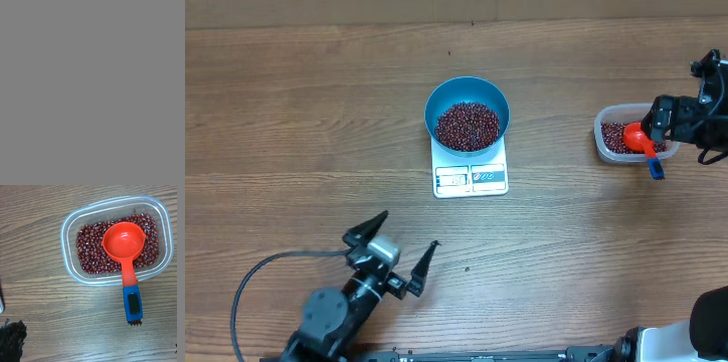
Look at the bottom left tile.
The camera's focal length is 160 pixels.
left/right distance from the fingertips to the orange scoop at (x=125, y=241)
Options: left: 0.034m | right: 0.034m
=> right: 0.034m
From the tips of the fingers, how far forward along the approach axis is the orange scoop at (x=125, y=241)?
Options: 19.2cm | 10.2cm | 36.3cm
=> 19.2cm
